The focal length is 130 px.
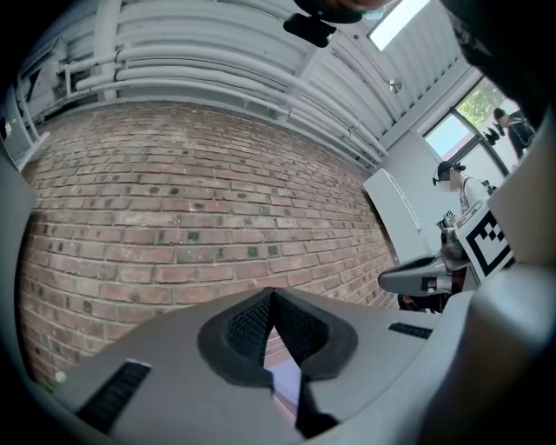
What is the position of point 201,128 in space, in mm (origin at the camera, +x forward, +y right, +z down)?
(623, -458, -572)

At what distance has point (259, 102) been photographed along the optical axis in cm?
85.9

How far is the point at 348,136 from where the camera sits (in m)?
1.266

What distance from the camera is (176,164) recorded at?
17.86 inches

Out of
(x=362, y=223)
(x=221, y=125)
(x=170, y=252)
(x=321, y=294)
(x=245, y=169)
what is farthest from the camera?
(x=362, y=223)

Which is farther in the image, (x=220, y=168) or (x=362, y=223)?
(x=362, y=223)

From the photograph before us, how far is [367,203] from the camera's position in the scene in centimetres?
118.7

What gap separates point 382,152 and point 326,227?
1.897 m

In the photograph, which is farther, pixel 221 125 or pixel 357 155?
pixel 357 155

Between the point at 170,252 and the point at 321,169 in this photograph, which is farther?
the point at 321,169

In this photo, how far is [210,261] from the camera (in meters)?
0.370

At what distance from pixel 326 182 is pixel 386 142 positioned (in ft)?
6.437

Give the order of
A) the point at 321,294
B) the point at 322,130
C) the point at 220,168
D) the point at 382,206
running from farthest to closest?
the point at 322,130 > the point at 382,206 > the point at 220,168 > the point at 321,294

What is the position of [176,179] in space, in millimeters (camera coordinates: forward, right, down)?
(428, -394, -171)

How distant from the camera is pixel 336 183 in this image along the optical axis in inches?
40.32

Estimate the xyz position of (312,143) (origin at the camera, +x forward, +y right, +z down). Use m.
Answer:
(1.252, 0.374, -0.846)

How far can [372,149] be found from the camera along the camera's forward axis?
1.515m

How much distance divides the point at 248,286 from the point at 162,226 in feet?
1.105

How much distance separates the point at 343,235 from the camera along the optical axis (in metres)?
0.732

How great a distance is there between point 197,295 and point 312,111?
152.0 centimetres

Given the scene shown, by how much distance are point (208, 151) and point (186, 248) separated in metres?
0.486

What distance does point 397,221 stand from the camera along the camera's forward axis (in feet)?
3.013

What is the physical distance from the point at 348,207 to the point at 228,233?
2.905 ft
